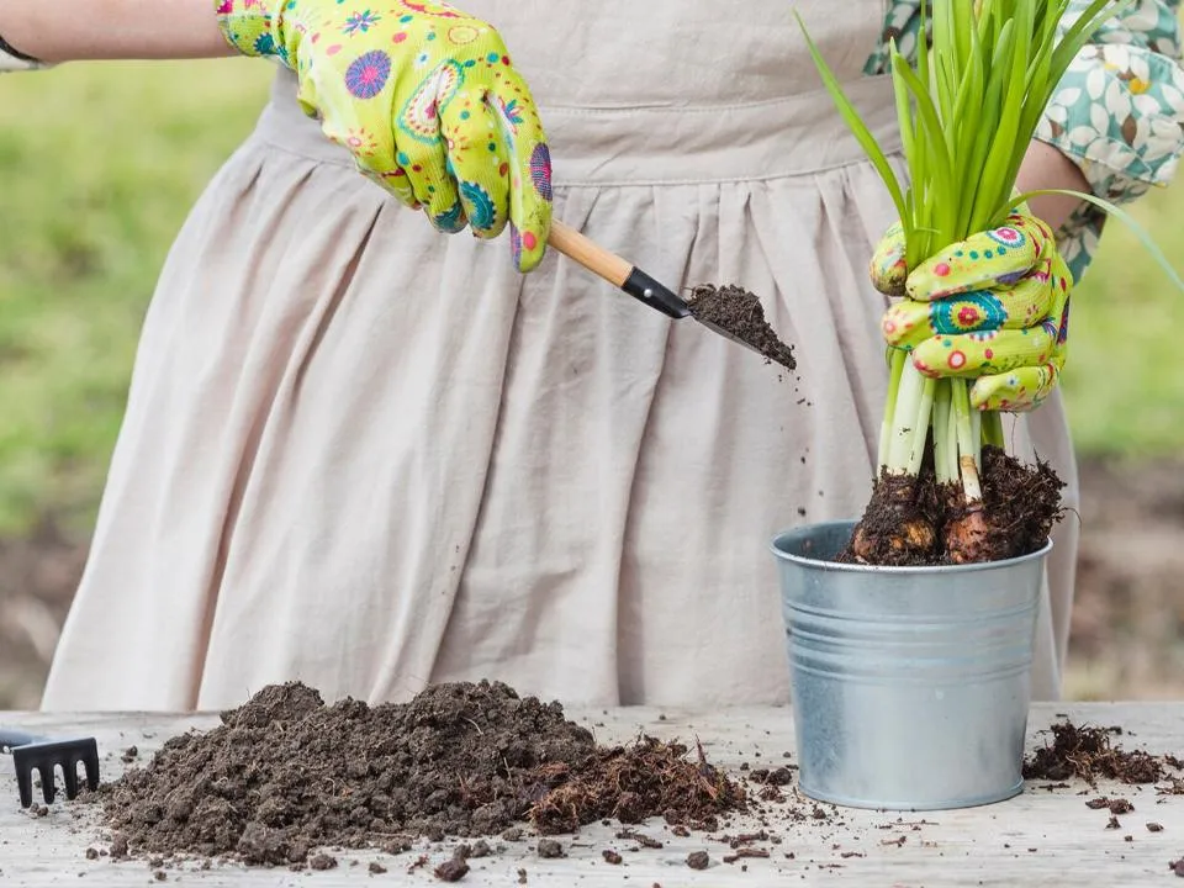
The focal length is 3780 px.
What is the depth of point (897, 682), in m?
1.802
